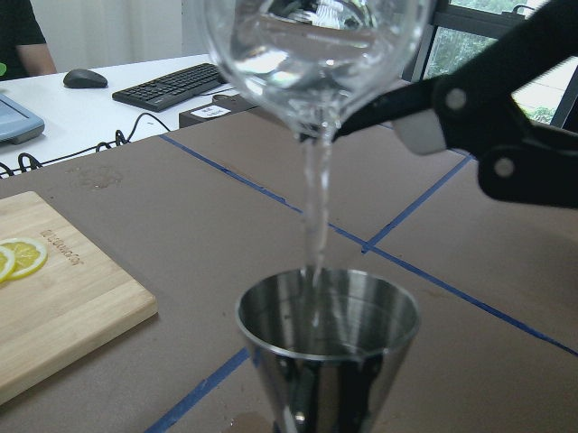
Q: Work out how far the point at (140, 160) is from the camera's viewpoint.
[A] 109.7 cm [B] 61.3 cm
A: [B]
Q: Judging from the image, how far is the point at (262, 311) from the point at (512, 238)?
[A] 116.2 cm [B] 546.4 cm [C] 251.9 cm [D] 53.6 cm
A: [D]
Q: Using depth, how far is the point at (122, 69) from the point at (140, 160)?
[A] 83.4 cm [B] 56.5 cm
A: [A]
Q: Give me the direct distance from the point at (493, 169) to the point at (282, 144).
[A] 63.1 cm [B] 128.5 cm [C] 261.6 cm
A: [A]
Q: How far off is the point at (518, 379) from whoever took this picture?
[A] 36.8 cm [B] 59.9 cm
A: [A]
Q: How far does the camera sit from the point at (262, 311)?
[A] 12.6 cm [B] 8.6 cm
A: [A]
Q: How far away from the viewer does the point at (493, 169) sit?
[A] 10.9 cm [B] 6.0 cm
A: [A]
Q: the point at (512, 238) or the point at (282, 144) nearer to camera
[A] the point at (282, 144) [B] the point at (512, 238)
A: [B]
